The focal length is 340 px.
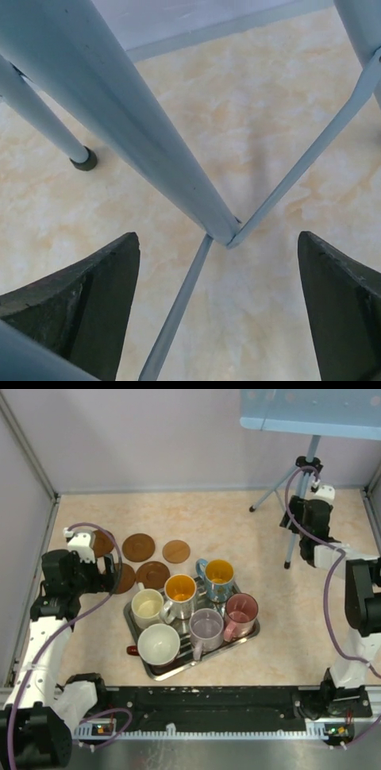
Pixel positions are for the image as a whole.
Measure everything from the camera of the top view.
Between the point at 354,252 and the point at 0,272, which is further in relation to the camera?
the point at 0,272

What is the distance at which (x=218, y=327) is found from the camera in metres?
0.234

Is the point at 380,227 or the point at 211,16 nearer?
the point at 380,227

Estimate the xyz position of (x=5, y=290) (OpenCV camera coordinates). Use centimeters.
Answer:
(-14.8, 8.1, 29.2)

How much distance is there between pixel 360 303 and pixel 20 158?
0.329m

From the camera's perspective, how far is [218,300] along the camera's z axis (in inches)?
9.42

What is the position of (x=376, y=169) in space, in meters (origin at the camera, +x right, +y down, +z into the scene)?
(0.136, -0.015, 0.237)

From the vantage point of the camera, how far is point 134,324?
0.826 ft

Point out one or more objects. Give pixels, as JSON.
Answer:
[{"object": "thin tripod brace", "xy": [311, 151]}]

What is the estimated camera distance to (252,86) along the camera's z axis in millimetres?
291

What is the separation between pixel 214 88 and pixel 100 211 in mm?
143

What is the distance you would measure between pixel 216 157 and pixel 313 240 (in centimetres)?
16.1

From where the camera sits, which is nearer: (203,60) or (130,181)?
(130,181)

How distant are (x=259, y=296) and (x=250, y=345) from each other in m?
0.032

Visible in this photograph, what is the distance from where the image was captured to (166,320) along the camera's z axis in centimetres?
24.4

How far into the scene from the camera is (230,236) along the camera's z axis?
225 millimetres

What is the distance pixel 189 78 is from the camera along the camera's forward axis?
31.2 centimetres

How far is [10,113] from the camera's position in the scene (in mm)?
359
